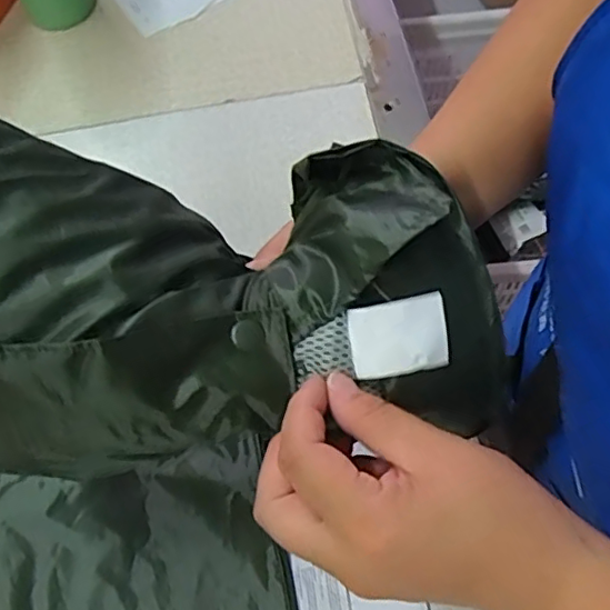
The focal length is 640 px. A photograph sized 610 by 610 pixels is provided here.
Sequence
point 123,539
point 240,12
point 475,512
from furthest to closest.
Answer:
1. point 240,12
2. point 123,539
3. point 475,512

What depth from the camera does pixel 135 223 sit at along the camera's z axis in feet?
0.89

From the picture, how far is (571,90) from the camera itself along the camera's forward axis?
0.797 ft

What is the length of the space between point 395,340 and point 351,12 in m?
0.52

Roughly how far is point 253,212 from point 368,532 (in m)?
0.37

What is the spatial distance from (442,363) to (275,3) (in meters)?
0.55

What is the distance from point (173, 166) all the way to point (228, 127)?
0.07 meters

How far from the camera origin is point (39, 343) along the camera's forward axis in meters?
0.24

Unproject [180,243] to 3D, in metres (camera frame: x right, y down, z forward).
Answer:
(-0.055, -0.027, 0.281)

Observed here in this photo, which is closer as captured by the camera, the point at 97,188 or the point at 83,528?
the point at 97,188

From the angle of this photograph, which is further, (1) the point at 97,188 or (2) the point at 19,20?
(2) the point at 19,20

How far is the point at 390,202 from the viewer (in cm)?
26.8

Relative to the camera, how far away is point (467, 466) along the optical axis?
0.23 meters

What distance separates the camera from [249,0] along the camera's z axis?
0.69 m

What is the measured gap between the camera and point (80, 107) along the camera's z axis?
0.62m

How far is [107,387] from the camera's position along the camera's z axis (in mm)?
249

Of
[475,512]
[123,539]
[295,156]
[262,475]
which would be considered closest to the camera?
[475,512]

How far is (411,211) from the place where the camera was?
255 mm

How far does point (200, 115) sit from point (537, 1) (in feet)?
1.09

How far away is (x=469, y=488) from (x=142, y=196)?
0.18m

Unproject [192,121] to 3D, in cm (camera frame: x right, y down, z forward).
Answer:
(-10.5, -17.0, 60.4)

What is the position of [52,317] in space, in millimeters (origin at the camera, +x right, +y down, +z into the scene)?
(-100, 5, 251)
